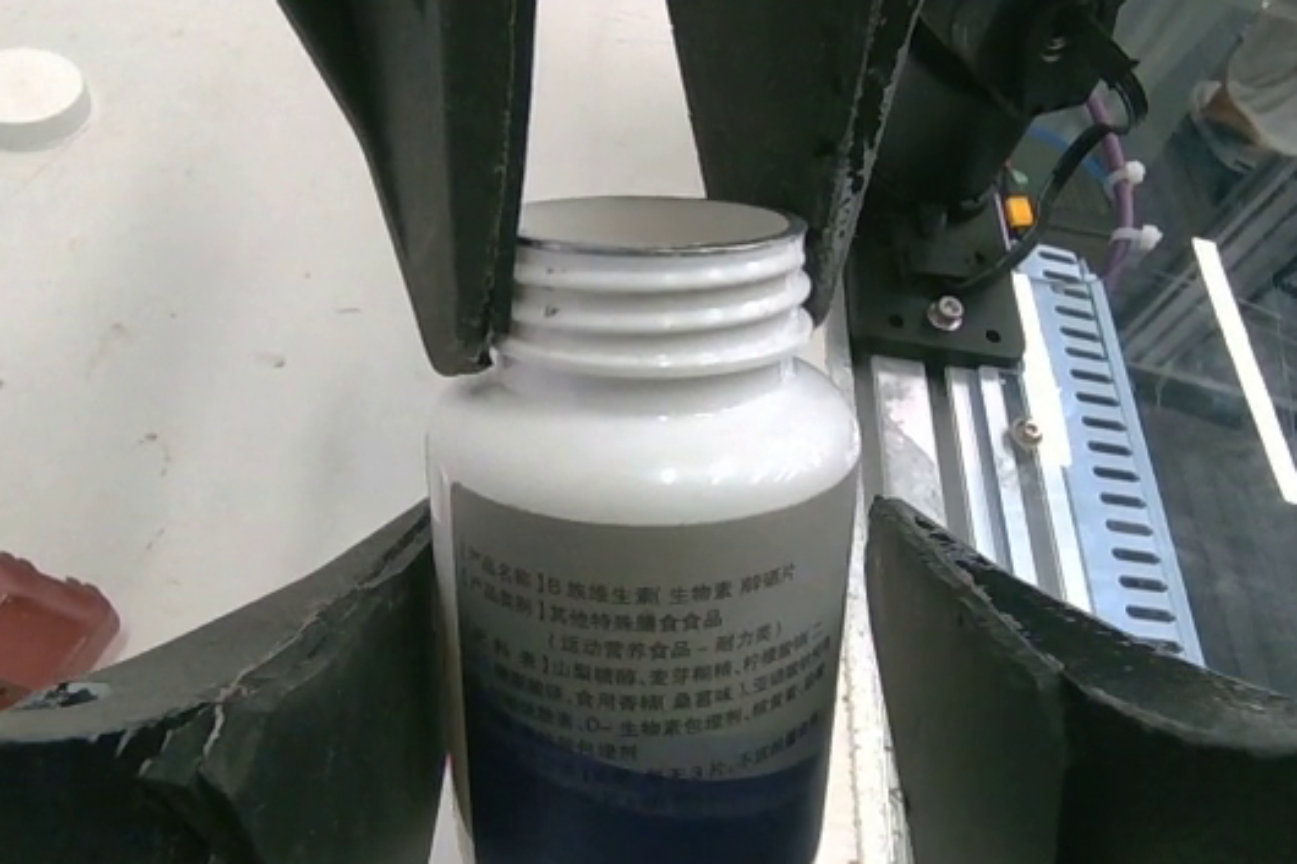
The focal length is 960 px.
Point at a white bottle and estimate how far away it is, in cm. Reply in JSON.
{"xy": [644, 483], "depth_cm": 9.0}
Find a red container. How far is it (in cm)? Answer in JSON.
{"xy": [13, 627], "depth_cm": 23.0}
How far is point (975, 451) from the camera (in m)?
0.348
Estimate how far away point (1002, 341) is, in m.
0.368
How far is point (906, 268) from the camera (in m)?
0.371
